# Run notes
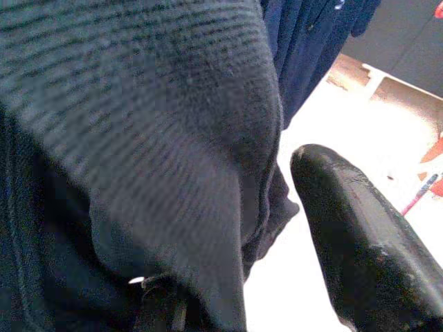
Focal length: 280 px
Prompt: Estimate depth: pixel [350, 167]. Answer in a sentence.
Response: I'd say 0.078 m.

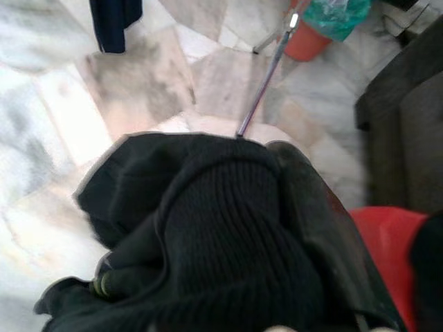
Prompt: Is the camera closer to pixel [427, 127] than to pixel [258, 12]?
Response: Yes

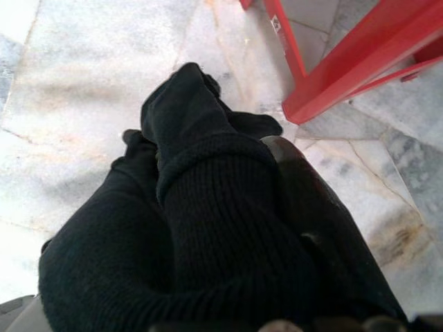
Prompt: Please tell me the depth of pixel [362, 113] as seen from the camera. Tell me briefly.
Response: About 0.704 m.

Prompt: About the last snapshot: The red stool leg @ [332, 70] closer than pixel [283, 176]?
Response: No

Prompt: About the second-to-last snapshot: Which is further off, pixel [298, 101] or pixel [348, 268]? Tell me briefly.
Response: Pixel [298, 101], by depth.

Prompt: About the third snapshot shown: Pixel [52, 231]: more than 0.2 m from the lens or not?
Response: Yes

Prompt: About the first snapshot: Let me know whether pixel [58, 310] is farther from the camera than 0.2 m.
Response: No

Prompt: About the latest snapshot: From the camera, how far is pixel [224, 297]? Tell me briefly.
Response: Approximately 0.067 m.

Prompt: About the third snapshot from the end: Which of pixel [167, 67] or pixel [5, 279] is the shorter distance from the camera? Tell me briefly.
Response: Pixel [167, 67], I think.

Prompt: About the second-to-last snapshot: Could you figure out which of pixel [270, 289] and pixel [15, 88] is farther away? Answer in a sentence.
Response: My answer is pixel [15, 88].

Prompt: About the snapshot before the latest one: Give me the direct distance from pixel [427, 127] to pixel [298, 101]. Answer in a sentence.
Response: I'd say 0.416 m.

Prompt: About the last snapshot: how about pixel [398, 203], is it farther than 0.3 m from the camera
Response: Yes

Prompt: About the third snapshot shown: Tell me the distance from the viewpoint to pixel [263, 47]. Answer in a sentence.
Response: I'd estimate 0.645 m.

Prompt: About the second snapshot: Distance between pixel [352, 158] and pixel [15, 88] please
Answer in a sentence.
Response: The distance is about 1.085 m.

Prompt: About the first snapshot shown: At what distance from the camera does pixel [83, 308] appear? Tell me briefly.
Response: 0.092 m or so.

